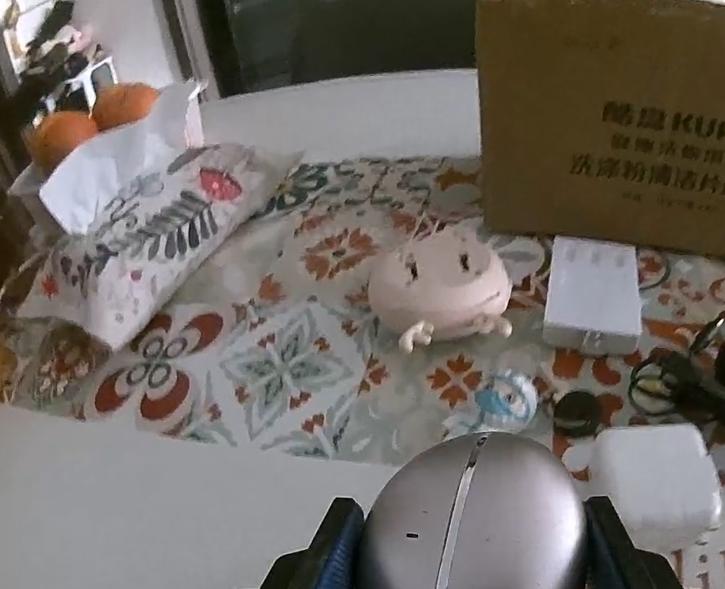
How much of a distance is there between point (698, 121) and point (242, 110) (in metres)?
0.60

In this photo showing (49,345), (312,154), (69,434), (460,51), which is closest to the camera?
(69,434)

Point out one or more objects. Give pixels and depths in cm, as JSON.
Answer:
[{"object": "white charger cube", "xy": [656, 489], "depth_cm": 13.9}, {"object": "white flat box", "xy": [594, 300], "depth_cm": 23.2}, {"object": "brown cardboard box", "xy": [668, 145], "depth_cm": 22.8}, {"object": "pink round toy", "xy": [439, 292], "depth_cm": 22.8}, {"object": "floral pillow", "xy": [149, 234], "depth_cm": 31.7}]

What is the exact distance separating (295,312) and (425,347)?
8.4 centimetres

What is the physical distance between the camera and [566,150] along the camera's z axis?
25.8 cm

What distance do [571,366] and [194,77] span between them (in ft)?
5.94

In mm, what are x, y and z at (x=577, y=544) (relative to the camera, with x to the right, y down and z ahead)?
(43, 51, 86)

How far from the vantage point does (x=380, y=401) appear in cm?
23.4

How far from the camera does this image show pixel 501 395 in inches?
7.47

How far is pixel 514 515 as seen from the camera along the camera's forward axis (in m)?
0.09

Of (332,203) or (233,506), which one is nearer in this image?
(233,506)

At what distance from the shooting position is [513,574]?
0.08 m

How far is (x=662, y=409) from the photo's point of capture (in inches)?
7.56

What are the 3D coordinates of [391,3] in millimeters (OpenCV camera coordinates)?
(20, -448, 680)

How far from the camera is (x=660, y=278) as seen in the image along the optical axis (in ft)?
0.84

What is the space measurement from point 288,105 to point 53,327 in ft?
1.36

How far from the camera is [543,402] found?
0.21 meters

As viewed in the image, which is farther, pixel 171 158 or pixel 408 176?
pixel 408 176
